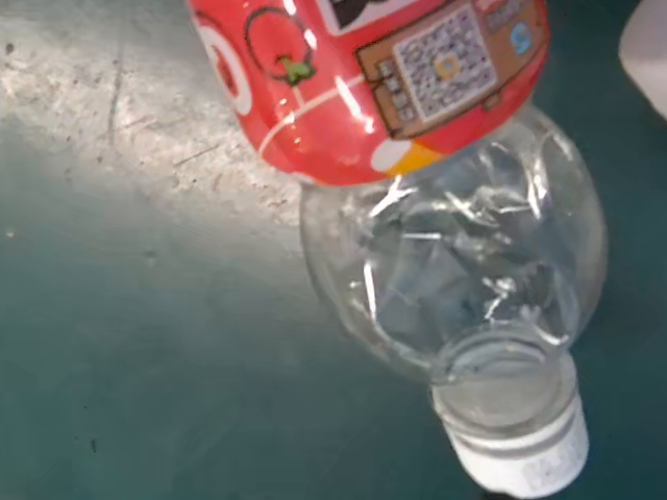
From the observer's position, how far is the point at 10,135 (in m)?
0.193

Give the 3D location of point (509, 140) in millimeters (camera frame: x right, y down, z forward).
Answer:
(33, -21, 151)

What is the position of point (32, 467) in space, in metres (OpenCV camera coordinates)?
(-0.113, 0.075, 0.253)

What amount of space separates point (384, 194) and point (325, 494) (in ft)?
0.417

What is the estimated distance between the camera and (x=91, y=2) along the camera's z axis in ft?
0.571

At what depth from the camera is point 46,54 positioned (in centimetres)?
18.1

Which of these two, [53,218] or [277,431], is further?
[277,431]

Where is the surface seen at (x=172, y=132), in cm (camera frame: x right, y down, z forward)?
(-4.6, -3.1, 19.2)

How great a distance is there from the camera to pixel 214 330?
0.220 metres

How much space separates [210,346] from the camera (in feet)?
0.731

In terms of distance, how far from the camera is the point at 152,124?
0.191 m

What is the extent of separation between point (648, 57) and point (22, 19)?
0.147 m

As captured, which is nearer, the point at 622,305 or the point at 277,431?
the point at 622,305

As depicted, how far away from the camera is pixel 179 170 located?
19.7 cm

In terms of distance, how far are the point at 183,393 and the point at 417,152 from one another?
13.3cm

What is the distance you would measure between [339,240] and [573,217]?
0.048m

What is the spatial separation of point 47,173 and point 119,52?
44 millimetres

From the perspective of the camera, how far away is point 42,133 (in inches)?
7.59

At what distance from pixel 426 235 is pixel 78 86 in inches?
4.01

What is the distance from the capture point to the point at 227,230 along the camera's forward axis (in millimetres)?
204
